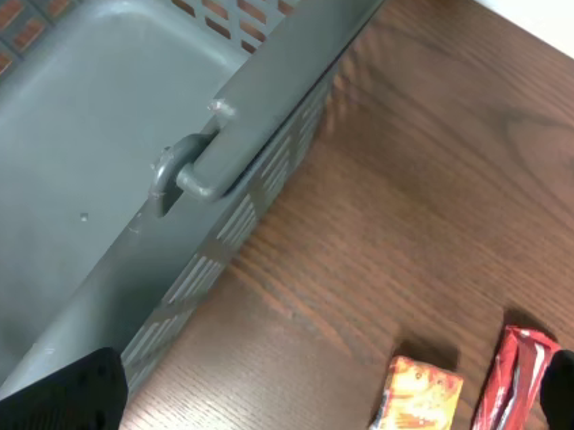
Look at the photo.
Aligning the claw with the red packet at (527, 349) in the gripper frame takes 15.6 centimeters right and 17.3 centimeters down.
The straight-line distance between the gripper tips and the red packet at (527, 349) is 30.4 centimeters.
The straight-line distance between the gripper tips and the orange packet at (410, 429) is 26.3 centimeters.
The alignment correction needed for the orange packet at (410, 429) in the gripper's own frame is 5.9 centimeters right and 20.7 centimeters down.
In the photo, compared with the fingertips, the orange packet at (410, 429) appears lower.
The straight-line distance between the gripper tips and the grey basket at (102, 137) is 31.0 centimeters.
